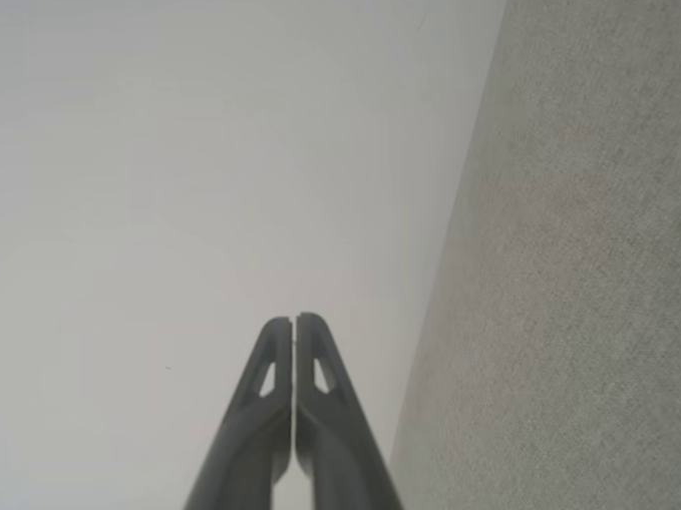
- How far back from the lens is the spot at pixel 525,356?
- 29.6 centimetres
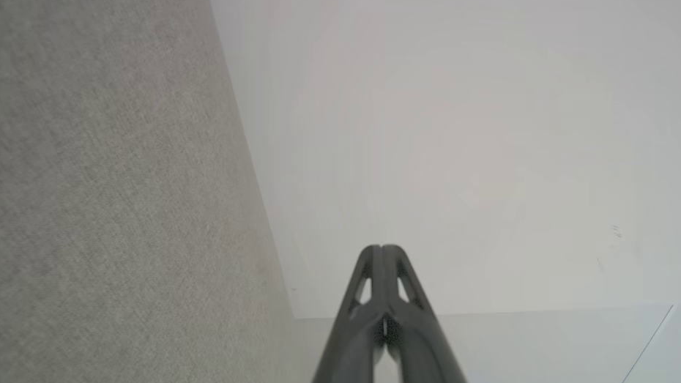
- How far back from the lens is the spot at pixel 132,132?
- 22.9 centimetres
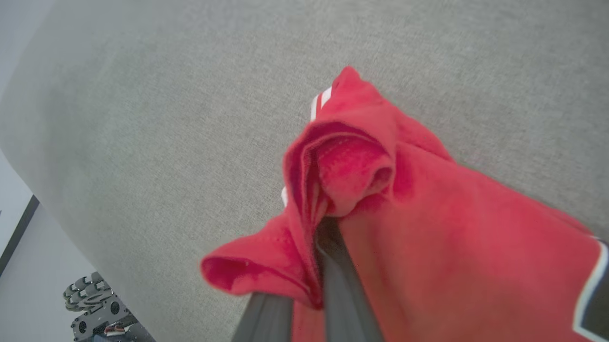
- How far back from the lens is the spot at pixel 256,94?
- 19.7 centimetres
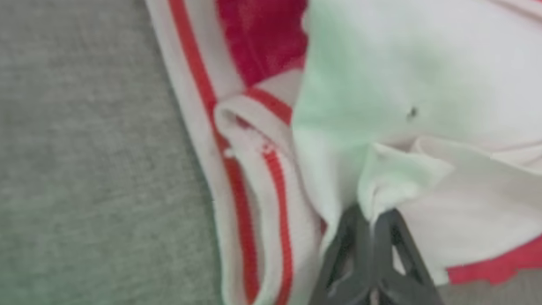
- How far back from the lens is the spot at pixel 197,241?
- 10.9 centimetres
